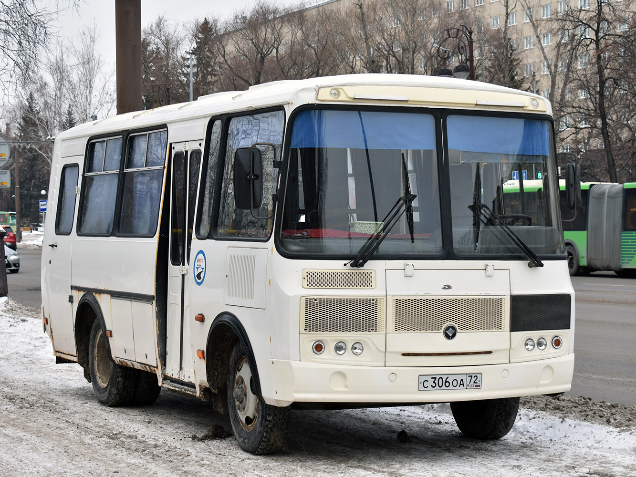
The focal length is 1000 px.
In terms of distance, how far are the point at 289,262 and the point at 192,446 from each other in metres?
1.73

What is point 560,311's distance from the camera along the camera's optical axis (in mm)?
7220

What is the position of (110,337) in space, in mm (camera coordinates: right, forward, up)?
(-1981, 9556, -950)

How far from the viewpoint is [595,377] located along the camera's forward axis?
1112cm

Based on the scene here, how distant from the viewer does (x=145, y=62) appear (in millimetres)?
61361

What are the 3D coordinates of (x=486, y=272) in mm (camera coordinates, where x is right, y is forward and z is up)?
(1167, 6954, -236)

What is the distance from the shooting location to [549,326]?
714 cm

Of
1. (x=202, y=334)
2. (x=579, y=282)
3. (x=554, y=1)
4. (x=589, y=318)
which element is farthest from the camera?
(x=554, y=1)

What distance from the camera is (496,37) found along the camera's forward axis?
56.7m

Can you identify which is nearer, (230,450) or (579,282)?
(230,450)

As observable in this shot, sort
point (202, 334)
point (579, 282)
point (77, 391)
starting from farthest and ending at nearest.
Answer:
point (579, 282) → point (77, 391) → point (202, 334)

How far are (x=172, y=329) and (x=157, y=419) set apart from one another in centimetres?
92

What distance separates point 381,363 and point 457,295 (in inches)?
28.0

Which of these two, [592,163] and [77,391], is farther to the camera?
[592,163]

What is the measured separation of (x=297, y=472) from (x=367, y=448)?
97cm

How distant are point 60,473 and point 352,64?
50.4m

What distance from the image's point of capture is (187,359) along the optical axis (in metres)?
8.15

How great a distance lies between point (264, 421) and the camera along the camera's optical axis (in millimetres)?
6943

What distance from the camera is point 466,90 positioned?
7.22m

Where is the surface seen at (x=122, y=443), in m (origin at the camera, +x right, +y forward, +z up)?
(-1.46, 7.50, -1.53)

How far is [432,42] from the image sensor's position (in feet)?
175

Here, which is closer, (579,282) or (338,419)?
(338,419)

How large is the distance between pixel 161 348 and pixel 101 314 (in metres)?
1.43
